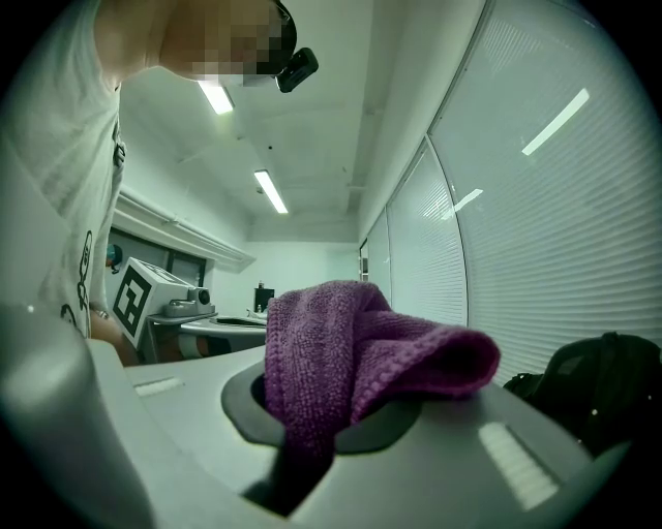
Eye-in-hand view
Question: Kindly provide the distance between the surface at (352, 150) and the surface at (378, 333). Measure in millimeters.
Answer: ~2782 millimeters.

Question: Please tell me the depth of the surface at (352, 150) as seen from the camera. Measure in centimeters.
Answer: ~218.0 centimeters.

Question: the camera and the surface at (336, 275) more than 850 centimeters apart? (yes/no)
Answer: No.

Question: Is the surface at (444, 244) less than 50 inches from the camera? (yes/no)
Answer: Yes.

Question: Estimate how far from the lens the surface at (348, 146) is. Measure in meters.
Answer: ~2.104 meters.

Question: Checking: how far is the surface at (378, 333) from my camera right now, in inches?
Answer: ~2.8 inches.

